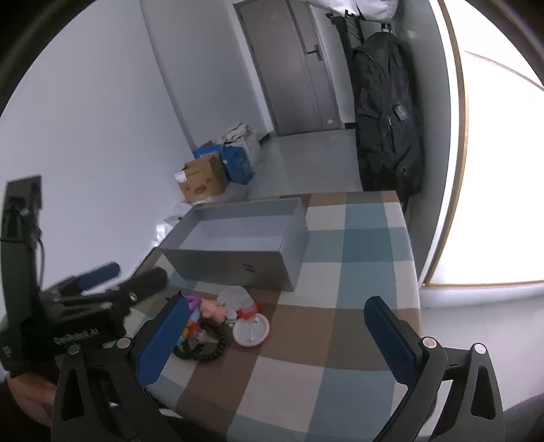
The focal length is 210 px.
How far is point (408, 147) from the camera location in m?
0.372

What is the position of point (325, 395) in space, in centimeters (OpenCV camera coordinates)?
(4.0, 13.2, 13.4)

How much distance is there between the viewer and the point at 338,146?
1759 millimetres

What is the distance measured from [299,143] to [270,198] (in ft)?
6.278

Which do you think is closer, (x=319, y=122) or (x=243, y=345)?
(x=243, y=345)

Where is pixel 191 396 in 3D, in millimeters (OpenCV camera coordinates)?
(-87, 160, 151)

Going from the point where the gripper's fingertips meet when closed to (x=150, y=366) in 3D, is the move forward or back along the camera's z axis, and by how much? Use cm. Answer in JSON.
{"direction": "back", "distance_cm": 7.1}

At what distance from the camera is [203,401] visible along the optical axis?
0.481ft

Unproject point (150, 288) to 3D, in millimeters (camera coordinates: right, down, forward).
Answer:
(-88, 36, 123)

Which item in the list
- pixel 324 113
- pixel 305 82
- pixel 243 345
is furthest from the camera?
pixel 324 113

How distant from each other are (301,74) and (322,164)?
1323 millimetres

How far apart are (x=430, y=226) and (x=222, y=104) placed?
1894mm

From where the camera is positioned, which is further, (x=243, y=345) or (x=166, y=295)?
(x=166, y=295)

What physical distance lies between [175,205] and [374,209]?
1.258 m

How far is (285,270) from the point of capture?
208mm

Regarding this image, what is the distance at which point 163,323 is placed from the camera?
2.94 inches

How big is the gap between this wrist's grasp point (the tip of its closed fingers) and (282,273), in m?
0.084

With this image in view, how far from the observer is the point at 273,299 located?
0.229 metres

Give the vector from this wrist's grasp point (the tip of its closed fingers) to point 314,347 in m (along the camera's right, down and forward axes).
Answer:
(0.033, 0.066, 0.044)

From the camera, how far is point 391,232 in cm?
25.3

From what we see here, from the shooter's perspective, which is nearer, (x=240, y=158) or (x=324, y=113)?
(x=240, y=158)

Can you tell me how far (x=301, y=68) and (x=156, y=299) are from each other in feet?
8.337

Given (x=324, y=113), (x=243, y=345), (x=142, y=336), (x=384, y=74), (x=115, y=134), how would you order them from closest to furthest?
(x=142, y=336) → (x=243, y=345) → (x=384, y=74) → (x=115, y=134) → (x=324, y=113)

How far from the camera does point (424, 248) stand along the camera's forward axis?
42.1 cm

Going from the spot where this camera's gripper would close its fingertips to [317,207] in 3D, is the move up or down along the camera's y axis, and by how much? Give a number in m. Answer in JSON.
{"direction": "up", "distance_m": 0.084}

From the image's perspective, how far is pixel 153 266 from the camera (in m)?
0.336

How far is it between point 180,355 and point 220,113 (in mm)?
1910
